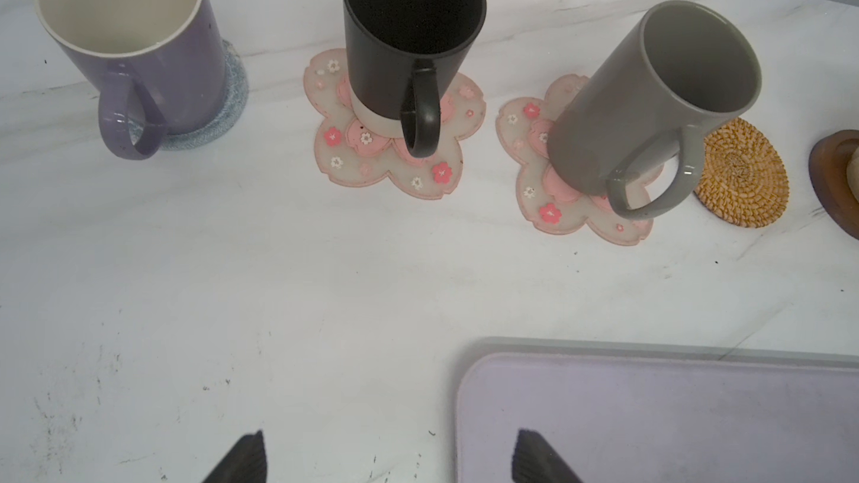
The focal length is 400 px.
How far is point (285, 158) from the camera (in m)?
0.305
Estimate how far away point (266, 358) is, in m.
0.261
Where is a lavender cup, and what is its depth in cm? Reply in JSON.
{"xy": [111, 7], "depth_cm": 26.0}
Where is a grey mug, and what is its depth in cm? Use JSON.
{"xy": [688, 81], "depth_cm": 27.8}
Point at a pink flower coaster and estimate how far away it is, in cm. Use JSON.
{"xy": [360, 157], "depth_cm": 31.3}
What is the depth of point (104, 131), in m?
0.217
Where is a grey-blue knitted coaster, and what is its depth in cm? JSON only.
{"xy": [226, 118], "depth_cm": 30.3}
